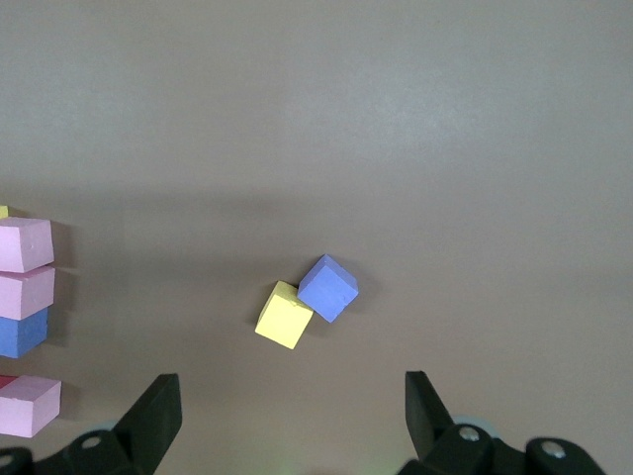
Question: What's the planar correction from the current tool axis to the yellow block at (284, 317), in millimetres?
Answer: It's 33 millimetres left and 86 millimetres down in the gripper's frame.

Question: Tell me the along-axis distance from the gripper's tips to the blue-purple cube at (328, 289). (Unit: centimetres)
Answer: Around 34 centimetres to go.

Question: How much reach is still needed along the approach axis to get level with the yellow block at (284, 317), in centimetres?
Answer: It's 34 centimetres.

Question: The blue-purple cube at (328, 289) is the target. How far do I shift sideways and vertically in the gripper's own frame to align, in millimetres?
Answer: Move 27 millimetres right and 46 millimetres down.

